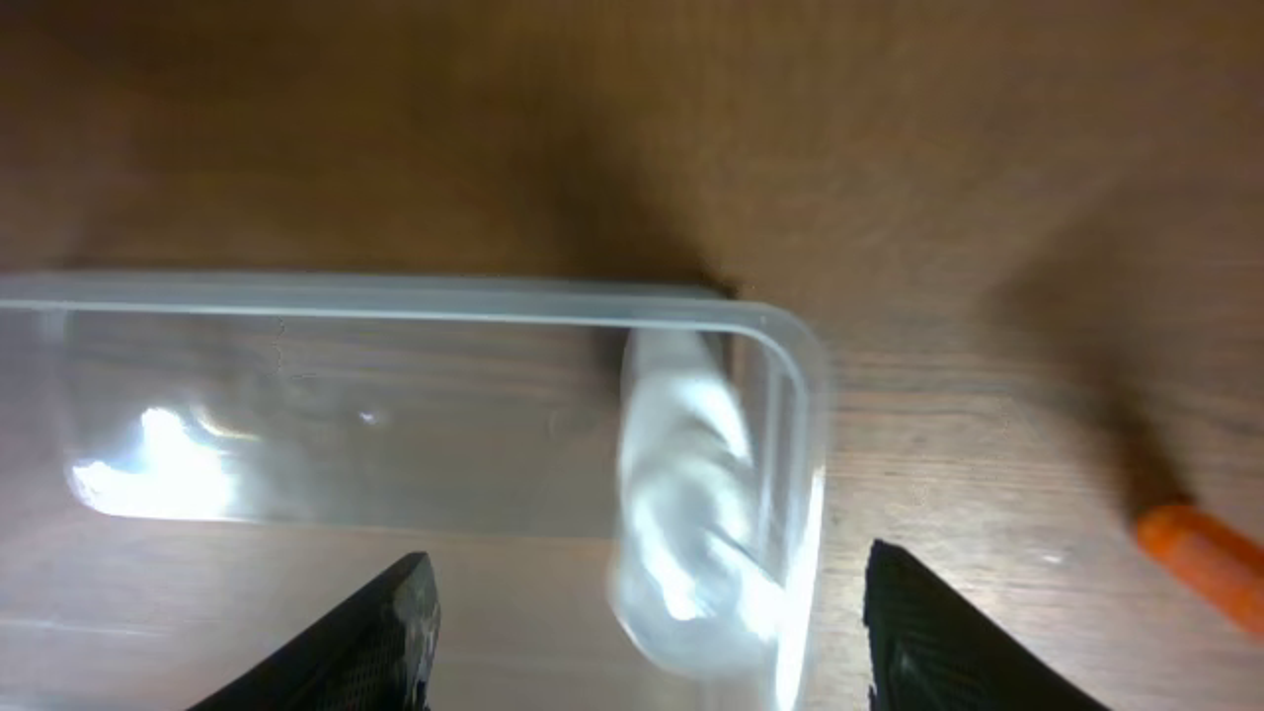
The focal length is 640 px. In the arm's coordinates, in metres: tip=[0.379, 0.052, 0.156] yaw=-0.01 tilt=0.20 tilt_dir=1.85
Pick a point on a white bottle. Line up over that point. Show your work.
White bottle: at (680, 492)
Where the gripper would land: (640, 449)
Error right in the image ≈ 0.009 m
Error up in the image ≈ -0.007 m
Image right, in the arm's axes = (cos(yaw), sin(yaw)) = (cos(-0.01), sin(-0.01)) = (1.000, -0.010)
Image up, in the arm's axes = (-sin(yaw), cos(yaw)) = (0.010, 1.000)
Move = error right · image right + error up · image up = 0.009 · (1.000, -0.010) + (-0.007) · (0.010, 1.000) = (0.009, -0.007) m
Target = tip + move = (0.379, 0.052) + (0.009, -0.007) = (0.388, 0.045) m
Distance to move = √(0.009² + (-0.007)²) = 0.011 m
Lined up before moving (within 0.02 m)? 0.011 < 0.02, so yes
